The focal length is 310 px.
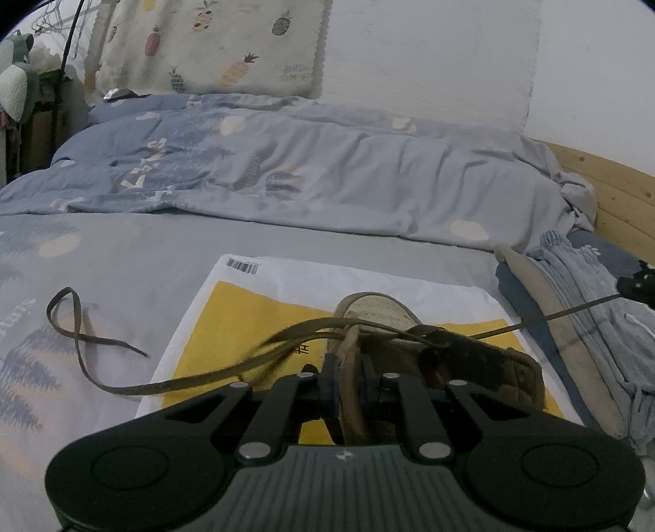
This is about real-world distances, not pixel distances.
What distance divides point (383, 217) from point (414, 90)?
0.854m

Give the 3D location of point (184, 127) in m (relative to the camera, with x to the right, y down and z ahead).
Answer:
(-0.462, -0.462, 0.706)

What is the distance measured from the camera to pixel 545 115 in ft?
3.432

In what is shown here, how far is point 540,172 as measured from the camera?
3.027ft

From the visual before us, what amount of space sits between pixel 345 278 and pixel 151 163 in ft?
2.125

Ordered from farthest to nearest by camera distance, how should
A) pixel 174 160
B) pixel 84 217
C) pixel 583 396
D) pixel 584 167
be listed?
pixel 584 167 → pixel 174 160 → pixel 84 217 → pixel 583 396

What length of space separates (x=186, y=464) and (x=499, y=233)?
79.4 cm

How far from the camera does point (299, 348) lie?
22.9cm

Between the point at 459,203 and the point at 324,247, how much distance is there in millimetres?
457

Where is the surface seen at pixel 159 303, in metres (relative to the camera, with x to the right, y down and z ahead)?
(-0.182, 0.016, 0.262)

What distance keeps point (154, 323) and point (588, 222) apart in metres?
1.069

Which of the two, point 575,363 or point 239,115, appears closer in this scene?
point 575,363

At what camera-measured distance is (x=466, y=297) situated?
361 mm

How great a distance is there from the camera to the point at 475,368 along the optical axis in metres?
0.162

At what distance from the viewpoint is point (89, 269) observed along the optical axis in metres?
0.279

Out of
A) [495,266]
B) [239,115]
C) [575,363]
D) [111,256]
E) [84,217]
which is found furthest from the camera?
[239,115]

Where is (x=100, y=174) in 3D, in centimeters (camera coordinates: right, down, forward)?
(-62.5, -29.1, 55.9)

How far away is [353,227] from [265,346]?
0.374 meters

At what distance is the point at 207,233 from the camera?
42.6cm

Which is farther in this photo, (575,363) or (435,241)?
(435,241)

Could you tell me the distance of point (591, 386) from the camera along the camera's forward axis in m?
0.241

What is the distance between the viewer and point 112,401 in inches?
6.15
